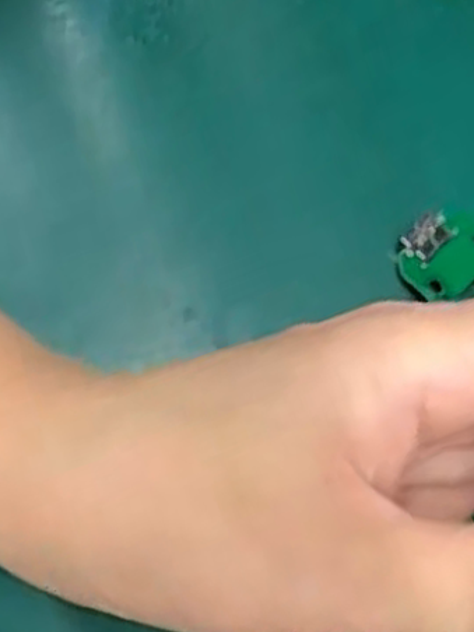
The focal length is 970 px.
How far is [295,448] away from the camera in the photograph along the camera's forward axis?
0.153 meters

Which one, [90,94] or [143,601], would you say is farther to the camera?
[90,94]

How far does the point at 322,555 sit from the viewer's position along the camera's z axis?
0.492ft

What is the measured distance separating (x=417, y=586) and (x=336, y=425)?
27mm

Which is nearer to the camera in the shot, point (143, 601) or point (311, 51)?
point (143, 601)

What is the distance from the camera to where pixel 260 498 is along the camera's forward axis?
0.151 meters

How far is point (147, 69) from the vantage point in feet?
0.995

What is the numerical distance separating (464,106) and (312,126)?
4.8cm

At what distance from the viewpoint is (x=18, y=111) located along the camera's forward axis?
0.295 m

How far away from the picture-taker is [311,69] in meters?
0.303

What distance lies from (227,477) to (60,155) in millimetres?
165

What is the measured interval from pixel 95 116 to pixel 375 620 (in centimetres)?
18.9

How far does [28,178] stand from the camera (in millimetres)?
290

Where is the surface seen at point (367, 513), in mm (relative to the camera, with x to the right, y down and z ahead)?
(20, 31, 153)

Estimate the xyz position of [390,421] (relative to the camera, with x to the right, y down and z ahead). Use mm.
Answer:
(25, 17, 159)

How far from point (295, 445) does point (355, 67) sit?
184 mm

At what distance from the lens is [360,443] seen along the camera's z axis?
0.156 metres

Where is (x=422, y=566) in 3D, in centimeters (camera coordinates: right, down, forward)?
(2.8, 3.8, 15.0)

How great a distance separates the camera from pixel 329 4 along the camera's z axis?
313mm
